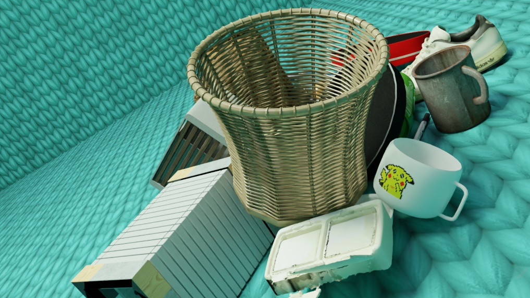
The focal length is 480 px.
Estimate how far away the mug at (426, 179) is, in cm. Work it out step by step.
Edge pixels: (378, 165), (466, 199)
Physical size ≈ 11.3 cm
Size in the image = √((466 − 378)² + (199 − 165)²) = 94 px
Depth = focal length × physical size / size in the image = 480 × 11.3 / 94 = 57.7 cm
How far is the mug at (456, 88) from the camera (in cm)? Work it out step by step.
Edge pixels: (435, 51), (471, 128)
Physical size ≈ 12.7 cm
Size in the image = √((471 − 435)² + (128 − 51)²) = 85 px
Depth = focal length × physical size / size in the image = 480 × 12.7 / 85 = 71.7 cm
